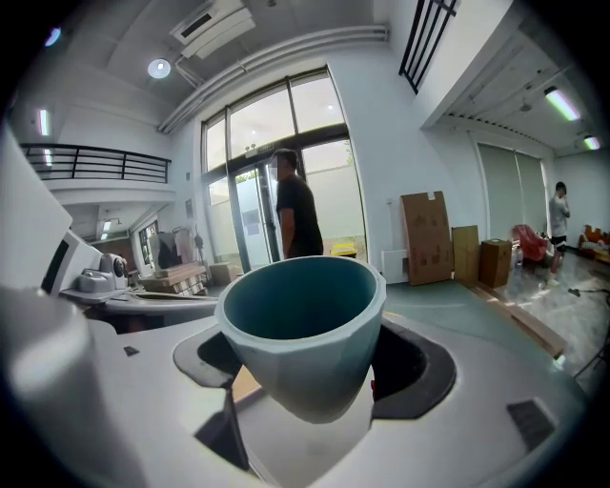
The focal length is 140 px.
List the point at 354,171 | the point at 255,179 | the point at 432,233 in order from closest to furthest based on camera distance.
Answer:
the point at 432,233
the point at 354,171
the point at 255,179

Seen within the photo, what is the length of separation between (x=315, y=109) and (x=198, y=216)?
11.021 feet

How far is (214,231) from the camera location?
309.5cm

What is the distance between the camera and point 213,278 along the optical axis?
9.583ft

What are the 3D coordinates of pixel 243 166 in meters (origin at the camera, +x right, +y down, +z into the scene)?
(-1.270, -1.564, 2.595)

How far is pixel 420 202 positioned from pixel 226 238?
368.1cm

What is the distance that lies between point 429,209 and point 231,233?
3.618 metres

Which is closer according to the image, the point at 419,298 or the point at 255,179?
the point at 419,298

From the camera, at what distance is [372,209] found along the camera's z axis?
200.0 cm

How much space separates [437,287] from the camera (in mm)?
1468

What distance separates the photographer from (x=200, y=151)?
2.811 metres

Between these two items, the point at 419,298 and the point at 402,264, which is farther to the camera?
the point at 402,264

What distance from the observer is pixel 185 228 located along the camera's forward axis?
8.530 feet

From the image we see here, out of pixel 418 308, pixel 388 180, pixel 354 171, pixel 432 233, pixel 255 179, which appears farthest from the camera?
pixel 255 179

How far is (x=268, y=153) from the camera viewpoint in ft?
8.006

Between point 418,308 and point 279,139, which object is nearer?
point 418,308

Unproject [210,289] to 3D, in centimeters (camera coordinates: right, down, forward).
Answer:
(-202.9, 98.0, 265.0)

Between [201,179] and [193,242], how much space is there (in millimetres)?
1603

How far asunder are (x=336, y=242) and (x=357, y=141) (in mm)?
1696

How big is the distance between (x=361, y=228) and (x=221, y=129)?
12.935ft

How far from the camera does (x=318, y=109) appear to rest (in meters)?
2.151

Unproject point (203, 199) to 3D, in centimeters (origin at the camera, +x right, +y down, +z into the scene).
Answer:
(-247.6, -105.0, 297.8)

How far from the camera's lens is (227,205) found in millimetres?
2899
